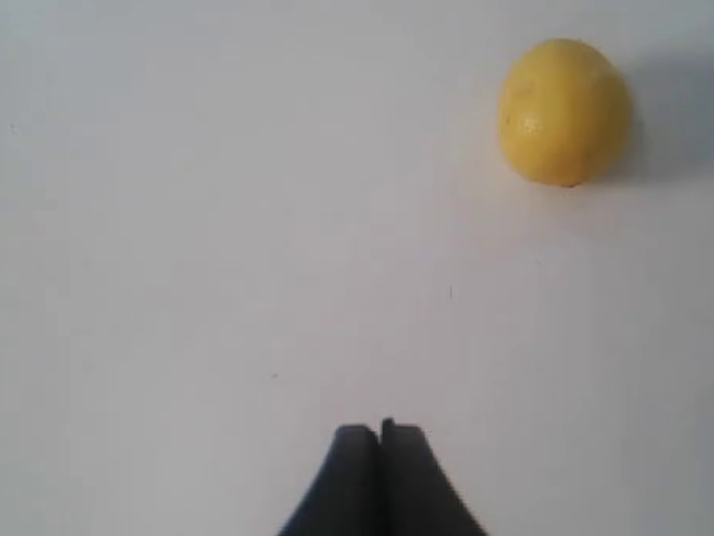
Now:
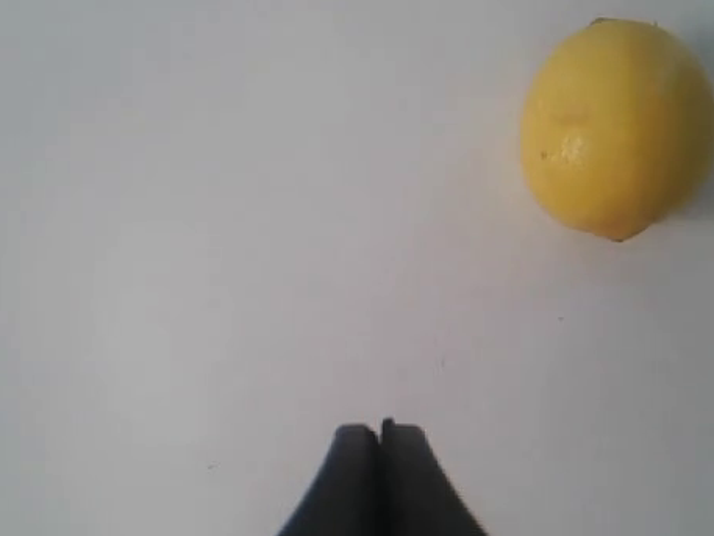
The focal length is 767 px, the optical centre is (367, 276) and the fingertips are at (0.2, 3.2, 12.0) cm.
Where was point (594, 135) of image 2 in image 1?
[539, 100]
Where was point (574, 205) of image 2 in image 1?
[531, 156]
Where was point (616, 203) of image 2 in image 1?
[561, 154]
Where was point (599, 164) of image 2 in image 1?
[546, 127]
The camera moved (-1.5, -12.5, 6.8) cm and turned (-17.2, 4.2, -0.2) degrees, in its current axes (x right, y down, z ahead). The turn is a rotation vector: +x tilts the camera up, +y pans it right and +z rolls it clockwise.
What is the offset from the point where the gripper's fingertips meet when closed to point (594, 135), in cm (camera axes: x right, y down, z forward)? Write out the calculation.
In image 1: (539, 100)
Lens distortion: small
Corrected for the turn = (539, 100) rotated by (17.2, -4.2, 0.2) degrees = (499, -164)
Parallax in y = -164 - 135 = -299 px
Pixels from centre = -164 - 276 = -440 px
Depth = (focal length · move down - pixels from centre · move ahead) / parallax = (767 · (-12.5) - (-440) · 6.8) / (-299) = (-9587.5 - (-2992)) / (-299) = -6595.5 / (-299) = 22.1 cm
Right of the camera = (x - centre x) · depth / focal length = (594 - 367) · 22.1 / 767 = 6.5 cm
Down from the camera = (y - centre y) · depth / focal length = (135 - 276) · 22.1 / 767 = -4.1 cm
Offset = (right, down, depth) - fingertips = (6.5, -4.1, 22.1) - (0.2, 3.2, 12.0) = (6.3, -7.3, 10.1) cm
Is that point where the fingertips would close? no
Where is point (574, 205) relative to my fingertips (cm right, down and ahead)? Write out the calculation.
In image 1: (531, 156)
Lens distortion: small
Corrected for the turn = (531, 156) rotated by (17.2, -4.2, 0.2) degrees = (487, -96)
Parallax in y = -96 - 205 = -301 px
Pixels from centre = -96 - 276 = -372 px
Depth = (focal length · move down - pixels from centre · move ahead) / parallax = (767 · (-12.5) - (-372) · 6.8) / (-301) = (-9587.5 - (-2529.6)) / (-301) = -7057.9 / (-301) = 23.4 cm
Right of the camera = (x - centre x) · depth / focal length = (574 - 367) · 23.4 / 767 = 6.3 cm
Down from the camera = (y - centre y) · depth / focal length = (205 - 276) · 23.4 / 767 = -2.2 cm
Offset = (right, down, depth) - fingertips = (6.3, -2.2, 23.4) - (0.2, 3.2, 12.0) = (6.1, -5.4, 11.4) cm
Is that point where the fingertips would close? no
